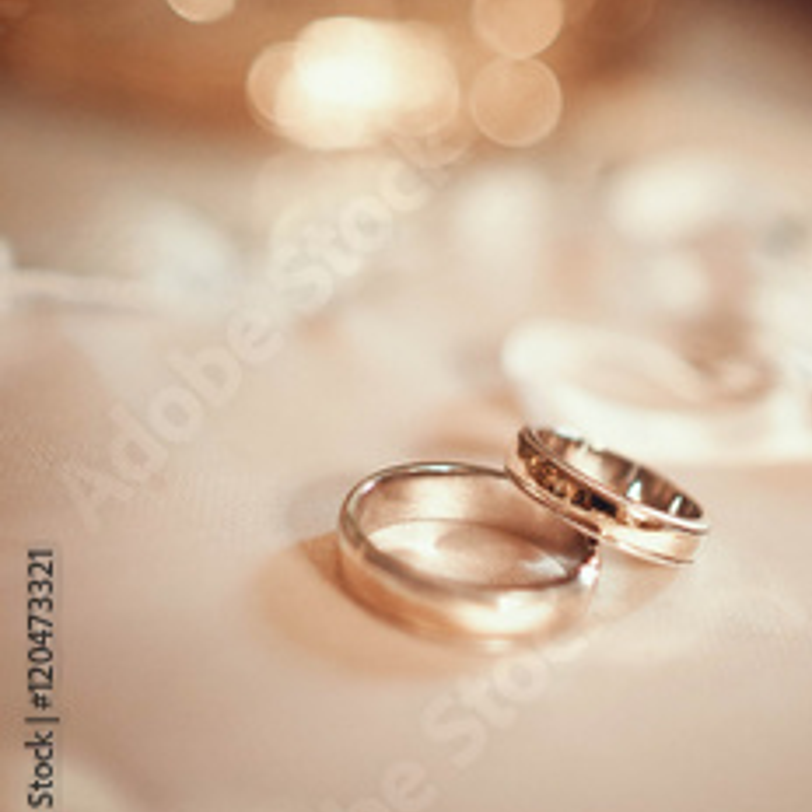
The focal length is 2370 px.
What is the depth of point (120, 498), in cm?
20.4
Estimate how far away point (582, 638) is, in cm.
19.8
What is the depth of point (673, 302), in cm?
25.0
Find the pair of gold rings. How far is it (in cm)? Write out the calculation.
Location: (505, 537)
Edge pixels: (341, 565), (698, 505)
Span in the image = √((698 - 341)² + (565 - 505)²) = 362 px
Real span ≈ 3.1 cm
Distance from the camera = focal length · real span / span in the image = 2370 · 3.1 / 362 = 20.3 cm
